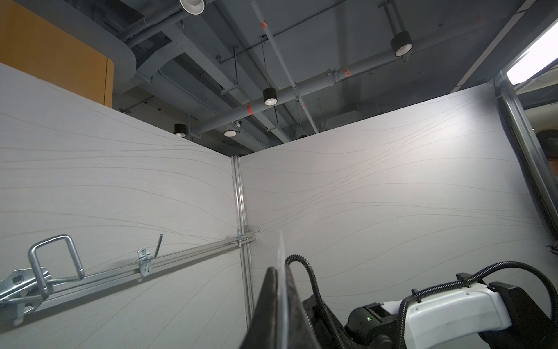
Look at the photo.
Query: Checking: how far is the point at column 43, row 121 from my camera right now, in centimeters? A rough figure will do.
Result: Approximately 37 cm.
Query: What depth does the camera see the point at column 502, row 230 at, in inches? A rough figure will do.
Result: I'd estimate 23 in.
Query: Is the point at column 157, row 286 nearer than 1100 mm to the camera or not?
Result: yes
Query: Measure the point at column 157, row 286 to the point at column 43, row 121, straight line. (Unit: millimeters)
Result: approx 417 mm
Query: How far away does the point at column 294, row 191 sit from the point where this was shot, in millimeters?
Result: 856 mm or so.
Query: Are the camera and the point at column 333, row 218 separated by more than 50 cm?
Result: yes
